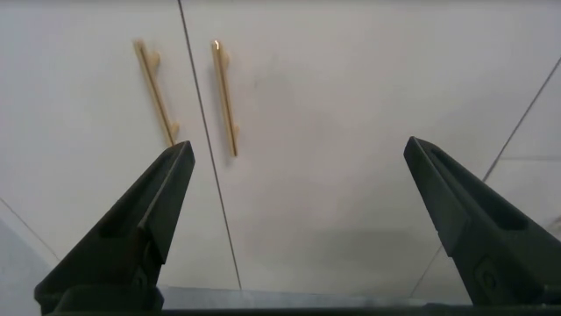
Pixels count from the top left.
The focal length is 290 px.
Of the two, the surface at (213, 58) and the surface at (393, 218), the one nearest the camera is the surface at (213, 58).
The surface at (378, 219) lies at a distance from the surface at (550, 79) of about 12.0 inches.
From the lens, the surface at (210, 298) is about 32.7 inches away.
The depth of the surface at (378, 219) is 20.2 inches.
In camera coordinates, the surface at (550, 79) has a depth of 12.8 inches.
